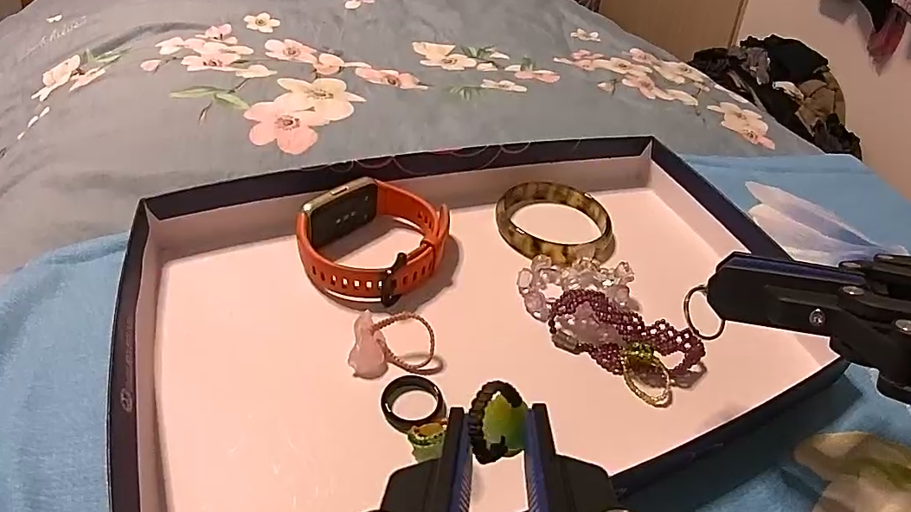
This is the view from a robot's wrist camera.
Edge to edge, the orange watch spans 0.067m.
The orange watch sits 0.236m from the camera.
